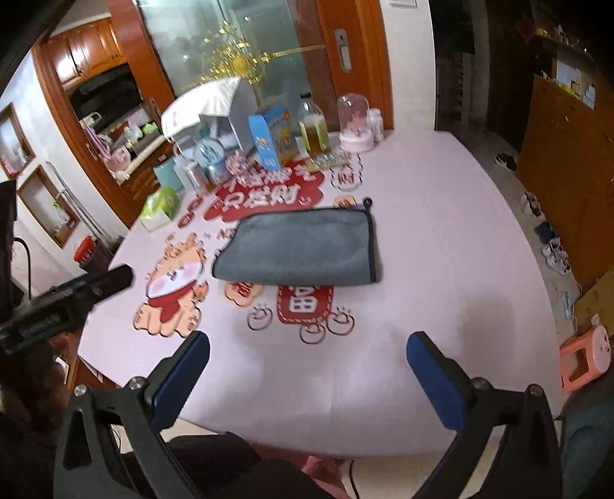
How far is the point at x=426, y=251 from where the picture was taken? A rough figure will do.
about 38 cm

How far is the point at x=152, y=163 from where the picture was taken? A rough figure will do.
about 146 cm

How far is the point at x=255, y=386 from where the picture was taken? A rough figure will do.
about 31 cm

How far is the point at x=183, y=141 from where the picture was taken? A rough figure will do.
about 61 cm

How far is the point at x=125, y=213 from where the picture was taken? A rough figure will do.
about 122 cm

